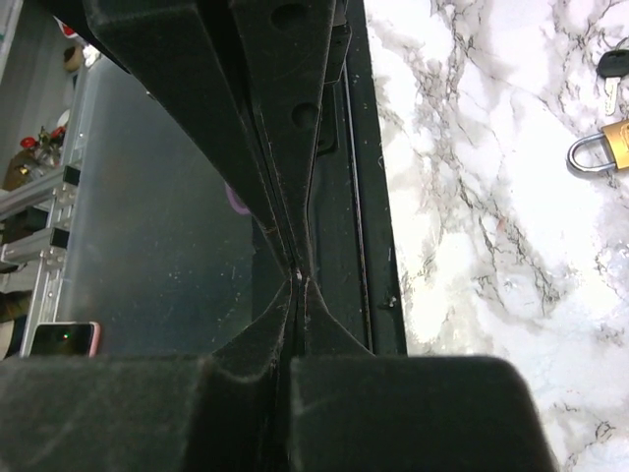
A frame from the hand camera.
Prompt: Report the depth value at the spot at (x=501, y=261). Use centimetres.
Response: 30.5

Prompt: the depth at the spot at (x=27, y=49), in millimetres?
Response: 2278

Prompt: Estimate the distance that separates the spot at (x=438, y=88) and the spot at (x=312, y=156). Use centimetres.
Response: 30.6

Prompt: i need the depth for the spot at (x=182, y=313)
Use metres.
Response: 0.459

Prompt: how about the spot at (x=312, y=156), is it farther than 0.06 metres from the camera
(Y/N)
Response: Y

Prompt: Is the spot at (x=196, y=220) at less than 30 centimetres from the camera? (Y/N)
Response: N

